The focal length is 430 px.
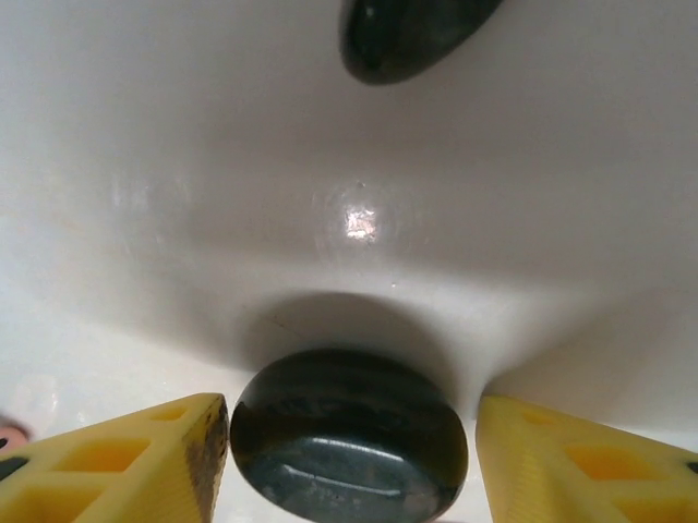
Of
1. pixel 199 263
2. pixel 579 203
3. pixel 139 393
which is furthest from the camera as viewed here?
pixel 139 393

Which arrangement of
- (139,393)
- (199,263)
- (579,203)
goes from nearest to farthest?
(579,203), (199,263), (139,393)

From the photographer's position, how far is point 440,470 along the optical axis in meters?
0.07

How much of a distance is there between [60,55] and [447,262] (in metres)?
0.07

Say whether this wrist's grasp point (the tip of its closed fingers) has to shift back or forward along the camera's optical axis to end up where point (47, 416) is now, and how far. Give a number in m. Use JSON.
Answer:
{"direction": "forward", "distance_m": 0.038}

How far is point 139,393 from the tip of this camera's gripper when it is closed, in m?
0.06

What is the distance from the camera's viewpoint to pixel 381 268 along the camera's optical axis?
0.07 m

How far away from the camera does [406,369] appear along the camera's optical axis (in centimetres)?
8.3

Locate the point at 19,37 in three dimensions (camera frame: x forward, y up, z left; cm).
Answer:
(6.0, 3.2, 4.6)

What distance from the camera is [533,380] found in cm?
8.4

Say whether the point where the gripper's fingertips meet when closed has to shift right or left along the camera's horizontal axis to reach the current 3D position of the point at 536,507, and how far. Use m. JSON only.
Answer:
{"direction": "right", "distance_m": 0.028}

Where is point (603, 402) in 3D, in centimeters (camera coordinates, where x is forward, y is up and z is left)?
(8.4, -2.8, -5.1)

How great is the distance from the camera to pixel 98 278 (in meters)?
0.09

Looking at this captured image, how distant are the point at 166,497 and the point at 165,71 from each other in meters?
0.06

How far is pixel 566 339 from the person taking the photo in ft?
0.25

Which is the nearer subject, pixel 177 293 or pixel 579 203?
pixel 579 203

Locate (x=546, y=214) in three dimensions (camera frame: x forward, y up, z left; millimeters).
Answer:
(63, 7, -29)

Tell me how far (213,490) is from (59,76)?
7.9 centimetres

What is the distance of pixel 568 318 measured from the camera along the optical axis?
0.07m

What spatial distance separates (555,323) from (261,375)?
0.182 feet

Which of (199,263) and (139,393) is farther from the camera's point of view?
(139,393)

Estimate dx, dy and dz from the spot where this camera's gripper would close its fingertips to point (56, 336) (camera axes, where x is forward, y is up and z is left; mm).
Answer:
(10, 15, 73)

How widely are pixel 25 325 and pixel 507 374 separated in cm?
11.2

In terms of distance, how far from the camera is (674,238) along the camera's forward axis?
0.06 metres

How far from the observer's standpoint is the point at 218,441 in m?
0.09

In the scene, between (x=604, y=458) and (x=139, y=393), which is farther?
(x=139, y=393)
